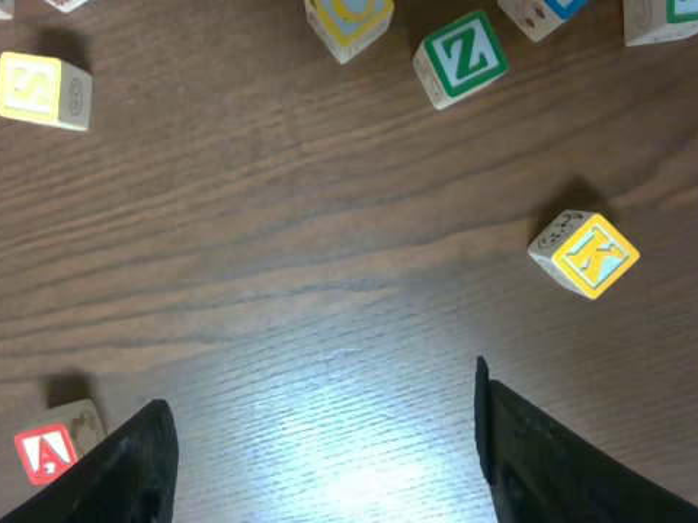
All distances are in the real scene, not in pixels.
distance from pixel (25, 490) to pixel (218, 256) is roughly 190 millimetres
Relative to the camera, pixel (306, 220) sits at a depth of 251 millimetres.
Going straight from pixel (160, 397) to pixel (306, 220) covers 132 millimetres.
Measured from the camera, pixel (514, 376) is 267 millimetres away.
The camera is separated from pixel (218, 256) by 253 millimetres.
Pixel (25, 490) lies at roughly 269 millimetres from the camera.
